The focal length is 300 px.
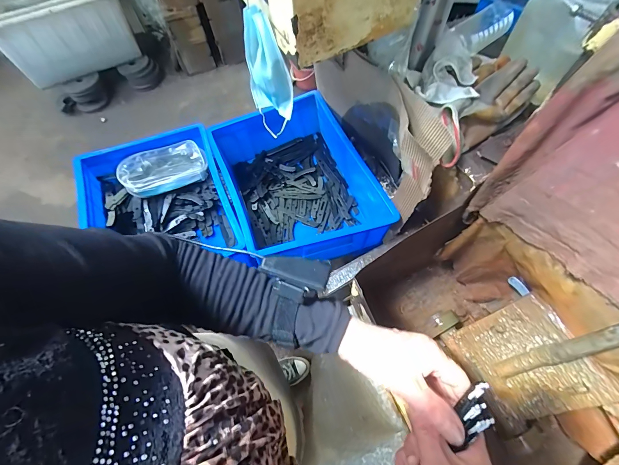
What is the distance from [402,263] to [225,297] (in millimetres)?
356

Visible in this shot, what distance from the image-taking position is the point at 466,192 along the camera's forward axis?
51.9 centimetres

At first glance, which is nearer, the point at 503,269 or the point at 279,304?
the point at 279,304

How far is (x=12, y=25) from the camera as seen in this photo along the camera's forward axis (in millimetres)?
1477

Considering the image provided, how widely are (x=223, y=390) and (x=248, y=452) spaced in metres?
0.041

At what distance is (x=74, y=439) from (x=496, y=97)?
2.061 feet

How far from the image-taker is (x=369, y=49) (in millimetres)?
585

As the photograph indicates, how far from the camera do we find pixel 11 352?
14.8cm

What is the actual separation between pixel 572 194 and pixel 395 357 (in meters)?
0.286

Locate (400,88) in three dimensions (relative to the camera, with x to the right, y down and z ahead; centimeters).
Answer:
(15.0, -23.6, 49.8)

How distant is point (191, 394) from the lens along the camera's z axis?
19.7 cm

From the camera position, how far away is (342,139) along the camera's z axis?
0.675 metres

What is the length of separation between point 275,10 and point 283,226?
0.431m

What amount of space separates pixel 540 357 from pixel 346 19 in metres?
0.516

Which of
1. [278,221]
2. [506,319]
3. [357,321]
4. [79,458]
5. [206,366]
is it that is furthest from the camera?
[278,221]

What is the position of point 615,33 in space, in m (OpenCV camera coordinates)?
(0.330, -0.214, 0.327)

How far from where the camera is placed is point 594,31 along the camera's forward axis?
13.65 inches

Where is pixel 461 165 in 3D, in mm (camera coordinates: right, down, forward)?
(255, -112, 508)

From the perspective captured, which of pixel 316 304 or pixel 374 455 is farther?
pixel 374 455

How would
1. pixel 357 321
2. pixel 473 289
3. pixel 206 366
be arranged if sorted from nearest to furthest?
1. pixel 206 366
2. pixel 357 321
3. pixel 473 289

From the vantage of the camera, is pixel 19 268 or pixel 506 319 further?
pixel 506 319

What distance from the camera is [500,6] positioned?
62.5 cm

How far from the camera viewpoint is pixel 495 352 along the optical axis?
487 millimetres
